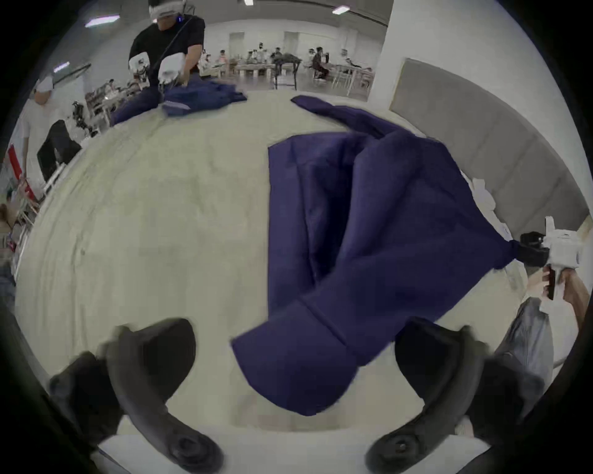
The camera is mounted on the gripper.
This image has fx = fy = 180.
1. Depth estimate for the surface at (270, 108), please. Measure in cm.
41.9 centimeters
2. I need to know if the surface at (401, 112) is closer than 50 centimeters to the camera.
No
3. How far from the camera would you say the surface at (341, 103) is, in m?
0.573 meters
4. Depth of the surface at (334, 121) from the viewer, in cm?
40.4 centimeters
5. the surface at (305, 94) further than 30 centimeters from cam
Yes
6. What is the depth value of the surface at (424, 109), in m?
0.560 meters
